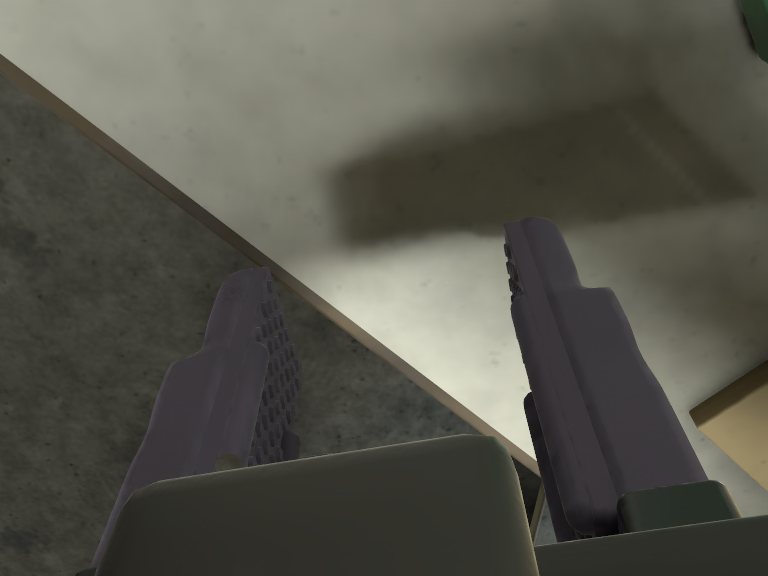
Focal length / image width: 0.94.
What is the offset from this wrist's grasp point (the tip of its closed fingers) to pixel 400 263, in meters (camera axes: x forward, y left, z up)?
(0.036, -0.002, 0.009)

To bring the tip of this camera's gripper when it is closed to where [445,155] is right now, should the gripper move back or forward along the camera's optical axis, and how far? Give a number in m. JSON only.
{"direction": "forward", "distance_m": 0.020}

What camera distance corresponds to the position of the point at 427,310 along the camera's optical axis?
20.2cm

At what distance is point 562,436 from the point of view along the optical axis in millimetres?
97

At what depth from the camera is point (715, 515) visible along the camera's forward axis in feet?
0.26

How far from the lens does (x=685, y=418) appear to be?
0.22 m

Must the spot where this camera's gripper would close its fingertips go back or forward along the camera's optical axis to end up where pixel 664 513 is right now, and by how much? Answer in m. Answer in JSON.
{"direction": "back", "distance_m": 0.077}

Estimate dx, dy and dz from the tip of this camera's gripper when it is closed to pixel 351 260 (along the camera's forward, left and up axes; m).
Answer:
(0.035, 0.011, 0.010)

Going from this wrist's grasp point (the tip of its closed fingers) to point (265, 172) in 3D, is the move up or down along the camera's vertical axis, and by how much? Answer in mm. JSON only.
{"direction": "up", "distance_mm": 31}

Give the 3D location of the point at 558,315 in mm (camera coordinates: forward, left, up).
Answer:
(117, -28, -4)

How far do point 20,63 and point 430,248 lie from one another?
106mm

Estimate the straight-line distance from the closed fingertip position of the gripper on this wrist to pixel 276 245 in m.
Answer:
0.05

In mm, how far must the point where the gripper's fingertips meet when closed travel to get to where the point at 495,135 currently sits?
49

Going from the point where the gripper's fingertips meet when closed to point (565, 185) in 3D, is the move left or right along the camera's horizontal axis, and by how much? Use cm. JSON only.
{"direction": "right", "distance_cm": 4.3}

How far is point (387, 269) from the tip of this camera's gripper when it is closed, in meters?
0.04

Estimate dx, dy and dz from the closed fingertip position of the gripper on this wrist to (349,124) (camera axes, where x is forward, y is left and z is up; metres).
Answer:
(0.015, 0.011, 0.041)

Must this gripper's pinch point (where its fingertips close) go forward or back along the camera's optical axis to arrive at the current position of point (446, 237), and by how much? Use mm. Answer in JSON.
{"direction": "forward", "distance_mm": 32}

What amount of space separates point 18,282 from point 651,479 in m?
1.23

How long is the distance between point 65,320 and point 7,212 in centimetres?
20.1

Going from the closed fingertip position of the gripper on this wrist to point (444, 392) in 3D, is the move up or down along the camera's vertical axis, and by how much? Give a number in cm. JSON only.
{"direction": "down", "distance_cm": 2.9}
